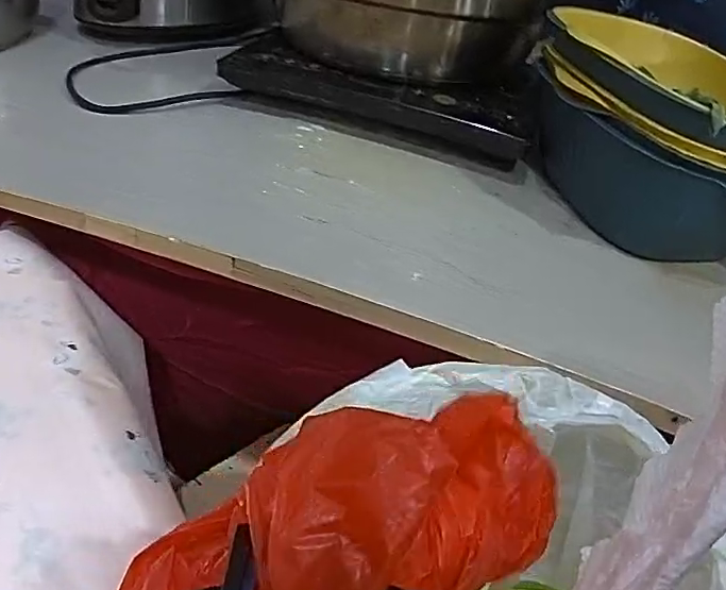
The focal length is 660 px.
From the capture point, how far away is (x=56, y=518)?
265mm

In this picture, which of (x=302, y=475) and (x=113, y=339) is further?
(x=113, y=339)

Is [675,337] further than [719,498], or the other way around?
[675,337]

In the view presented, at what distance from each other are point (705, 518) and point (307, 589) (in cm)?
11.7

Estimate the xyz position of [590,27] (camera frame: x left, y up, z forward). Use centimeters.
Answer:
(-20.1, 23.8, 51.8)

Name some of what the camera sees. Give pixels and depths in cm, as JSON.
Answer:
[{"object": "crumpled orange plastic bag", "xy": [384, 490], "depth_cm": 10.3}]

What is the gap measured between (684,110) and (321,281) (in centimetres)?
26.0

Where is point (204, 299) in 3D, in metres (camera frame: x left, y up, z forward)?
(0.138, -0.002, 0.562)

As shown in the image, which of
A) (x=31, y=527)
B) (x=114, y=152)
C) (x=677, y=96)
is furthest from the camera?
(x=114, y=152)

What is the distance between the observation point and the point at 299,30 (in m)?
0.560

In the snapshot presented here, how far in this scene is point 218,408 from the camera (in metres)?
0.642

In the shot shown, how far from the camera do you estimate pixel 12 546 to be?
0.817 ft

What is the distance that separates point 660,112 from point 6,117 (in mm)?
539

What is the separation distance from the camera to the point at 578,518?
1.201ft

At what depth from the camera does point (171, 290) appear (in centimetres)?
55.1

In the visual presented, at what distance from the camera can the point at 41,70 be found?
2.046ft

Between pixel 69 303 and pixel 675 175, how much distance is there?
41.1 cm

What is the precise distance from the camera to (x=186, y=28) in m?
0.695
